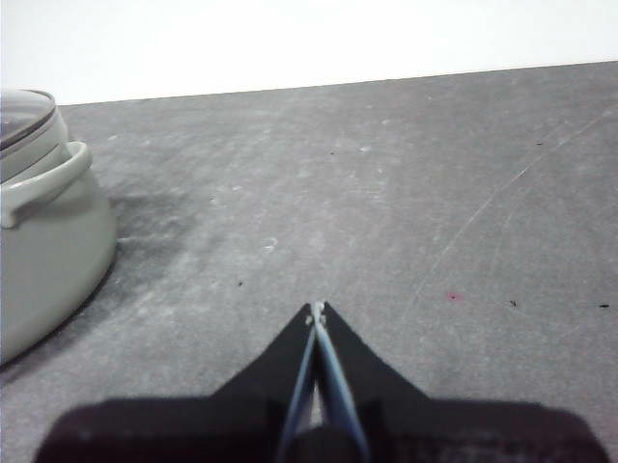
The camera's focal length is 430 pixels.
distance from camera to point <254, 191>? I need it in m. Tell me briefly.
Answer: The camera sees point <254, 191> at a depth of 0.465 meters.
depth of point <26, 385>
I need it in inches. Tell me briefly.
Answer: Looking through the camera, point <26, 385> is about 11.2 inches away.
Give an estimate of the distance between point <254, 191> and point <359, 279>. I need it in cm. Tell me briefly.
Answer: From point <254, 191> to point <359, 279> it is 18.9 centimeters.
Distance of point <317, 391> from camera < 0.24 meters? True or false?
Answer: true
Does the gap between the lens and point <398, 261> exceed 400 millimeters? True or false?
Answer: false
